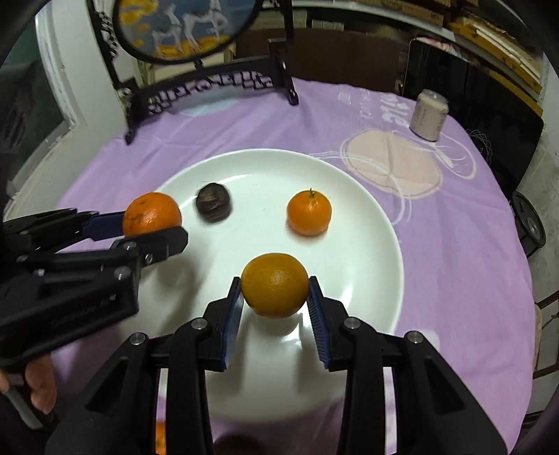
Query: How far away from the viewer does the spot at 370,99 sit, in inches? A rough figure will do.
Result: 16 in.
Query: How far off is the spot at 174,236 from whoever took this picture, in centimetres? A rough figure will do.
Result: 12 cm.
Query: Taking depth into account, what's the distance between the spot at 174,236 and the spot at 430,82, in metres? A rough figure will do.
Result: 1.11 m.
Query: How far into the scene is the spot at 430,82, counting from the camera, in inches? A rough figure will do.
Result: 24 in.
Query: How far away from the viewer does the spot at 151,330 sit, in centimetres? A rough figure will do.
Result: 15 cm.
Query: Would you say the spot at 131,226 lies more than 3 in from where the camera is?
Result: Yes.
